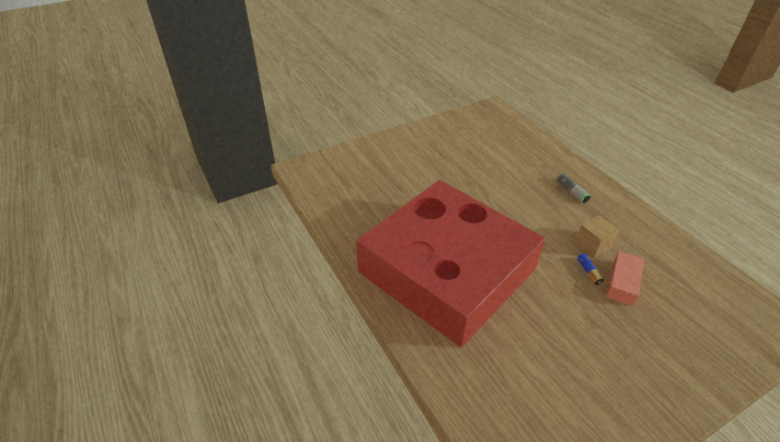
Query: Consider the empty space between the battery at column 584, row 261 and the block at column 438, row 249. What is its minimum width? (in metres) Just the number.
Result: 0.065
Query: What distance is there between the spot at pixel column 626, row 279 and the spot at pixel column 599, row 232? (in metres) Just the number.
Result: 0.081
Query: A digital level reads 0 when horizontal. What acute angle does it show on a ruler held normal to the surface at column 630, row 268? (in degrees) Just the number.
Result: 90
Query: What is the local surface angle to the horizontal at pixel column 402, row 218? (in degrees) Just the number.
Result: 0
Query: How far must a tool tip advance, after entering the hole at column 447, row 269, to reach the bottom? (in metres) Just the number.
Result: 0.019
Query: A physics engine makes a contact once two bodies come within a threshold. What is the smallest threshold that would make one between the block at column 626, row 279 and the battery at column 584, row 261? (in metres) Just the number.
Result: 0.009
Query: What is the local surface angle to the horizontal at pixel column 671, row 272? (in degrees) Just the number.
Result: 0
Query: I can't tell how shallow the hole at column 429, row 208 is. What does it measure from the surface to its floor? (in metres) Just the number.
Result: 0.022
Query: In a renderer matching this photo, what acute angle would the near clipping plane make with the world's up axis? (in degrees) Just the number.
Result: 43
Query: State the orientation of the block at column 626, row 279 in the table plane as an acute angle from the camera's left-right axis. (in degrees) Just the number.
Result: 64
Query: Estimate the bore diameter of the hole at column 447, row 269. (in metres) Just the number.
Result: 0.034
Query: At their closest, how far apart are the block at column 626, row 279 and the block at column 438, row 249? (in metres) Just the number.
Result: 0.102
